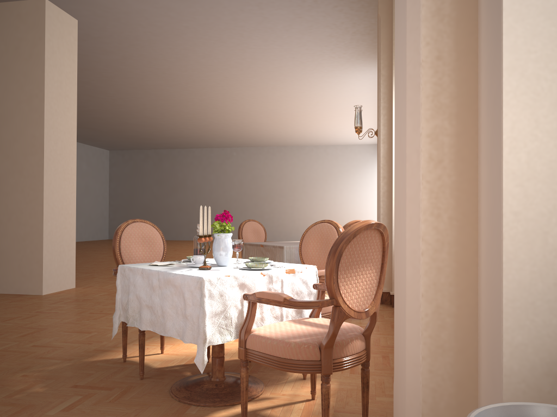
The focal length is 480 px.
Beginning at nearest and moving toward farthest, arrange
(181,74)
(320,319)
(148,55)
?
(320,319) < (148,55) < (181,74)

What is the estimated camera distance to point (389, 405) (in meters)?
2.42

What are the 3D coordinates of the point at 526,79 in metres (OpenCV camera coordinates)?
(0.44, -0.24, 0.85)

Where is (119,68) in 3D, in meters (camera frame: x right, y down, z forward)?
(-3.24, -2.98, 9.81)

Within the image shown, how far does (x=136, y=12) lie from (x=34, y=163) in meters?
2.84

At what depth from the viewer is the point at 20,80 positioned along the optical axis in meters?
5.93

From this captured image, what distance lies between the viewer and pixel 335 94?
11827mm

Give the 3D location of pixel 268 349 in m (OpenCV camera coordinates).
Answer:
(-0.04, 0.57, 2.03)

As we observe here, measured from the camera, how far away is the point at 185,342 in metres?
2.17

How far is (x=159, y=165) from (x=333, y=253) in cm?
2025

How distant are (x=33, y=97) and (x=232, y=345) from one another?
4.27m

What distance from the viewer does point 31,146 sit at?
589cm

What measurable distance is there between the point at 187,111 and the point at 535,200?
13505 mm

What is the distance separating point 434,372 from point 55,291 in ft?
19.6

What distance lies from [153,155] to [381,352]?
63.4 feet

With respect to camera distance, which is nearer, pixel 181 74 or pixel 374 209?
pixel 181 74

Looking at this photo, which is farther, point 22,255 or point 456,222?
point 22,255

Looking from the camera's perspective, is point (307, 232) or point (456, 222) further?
point (307, 232)

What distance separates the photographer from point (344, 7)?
696 cm

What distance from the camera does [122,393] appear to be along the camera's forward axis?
2559 millimetres

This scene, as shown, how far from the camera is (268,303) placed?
6.65 ft

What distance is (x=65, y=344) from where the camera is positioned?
140 inches

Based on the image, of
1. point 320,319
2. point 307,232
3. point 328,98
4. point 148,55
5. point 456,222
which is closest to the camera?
point 456,222
